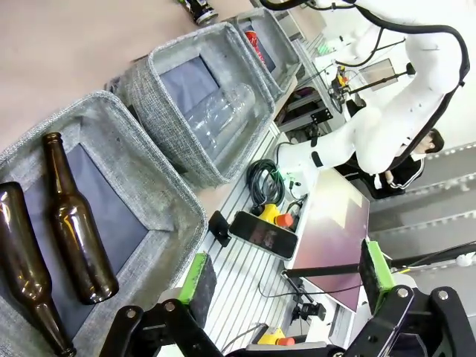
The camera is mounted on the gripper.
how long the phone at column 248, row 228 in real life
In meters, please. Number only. 0.157
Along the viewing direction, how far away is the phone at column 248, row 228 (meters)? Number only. 0.622
